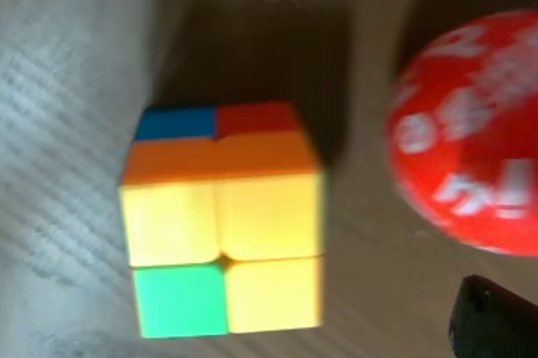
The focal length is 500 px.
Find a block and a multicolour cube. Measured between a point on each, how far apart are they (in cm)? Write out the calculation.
Block: at (180, 292), depth ≈ 13.2 cm
Multicolour cube: at (224, 175), depth ≈ 12.1 cm
Gap across the image ≈ 3.4 cm
Depth gap = 13.2 - 12.1 = 1.1 cm
Distance = √(gap across the image² + depth gap²) = √(3.4² + 1.1²) = 3.6 cm
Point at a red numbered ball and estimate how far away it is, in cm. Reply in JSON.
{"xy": [528, 129], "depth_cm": 10.8}
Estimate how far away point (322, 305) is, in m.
0.198
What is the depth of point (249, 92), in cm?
16.4
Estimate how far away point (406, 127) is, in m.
0.128
